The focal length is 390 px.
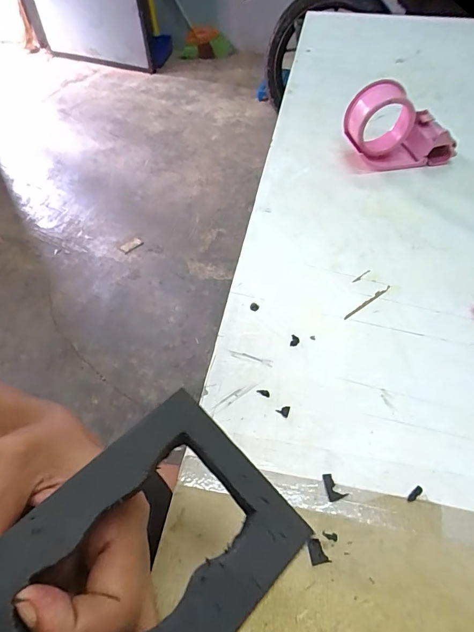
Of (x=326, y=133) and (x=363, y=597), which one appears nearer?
(x=363, y=597)

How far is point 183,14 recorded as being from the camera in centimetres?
235.0

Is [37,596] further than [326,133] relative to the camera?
No

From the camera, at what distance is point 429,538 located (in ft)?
0.806

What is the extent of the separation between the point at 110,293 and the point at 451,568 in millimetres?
1216

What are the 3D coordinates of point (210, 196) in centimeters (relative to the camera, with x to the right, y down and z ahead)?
(-10.2, -45.8, 148.9)

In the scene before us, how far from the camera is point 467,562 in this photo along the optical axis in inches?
9.36

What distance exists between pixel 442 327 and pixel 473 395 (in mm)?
67

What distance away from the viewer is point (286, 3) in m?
1.195

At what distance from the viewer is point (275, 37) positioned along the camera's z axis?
4.553 feet

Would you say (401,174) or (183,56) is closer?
(401,174)

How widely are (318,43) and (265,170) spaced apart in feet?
1.263

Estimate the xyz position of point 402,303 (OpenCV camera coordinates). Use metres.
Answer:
(0.154, -0.012, 0.361)

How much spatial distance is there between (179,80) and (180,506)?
2.308m

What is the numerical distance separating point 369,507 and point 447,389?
0.115m

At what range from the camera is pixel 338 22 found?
2.505 ft

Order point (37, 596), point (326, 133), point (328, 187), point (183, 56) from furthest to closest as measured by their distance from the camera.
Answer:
point (183, 56) > point (326, 133) > point (328, 187) > point (37, 596)

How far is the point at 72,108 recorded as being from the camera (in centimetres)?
222.1

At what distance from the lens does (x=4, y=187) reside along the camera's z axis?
5.927ft

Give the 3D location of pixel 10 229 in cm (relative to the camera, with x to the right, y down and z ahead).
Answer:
(-89.8, -34.1, 153.9)

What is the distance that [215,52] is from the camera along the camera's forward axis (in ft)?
6.811

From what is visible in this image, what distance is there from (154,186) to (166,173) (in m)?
0.121

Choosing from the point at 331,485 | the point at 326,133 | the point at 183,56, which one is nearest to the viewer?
the point at 331,485
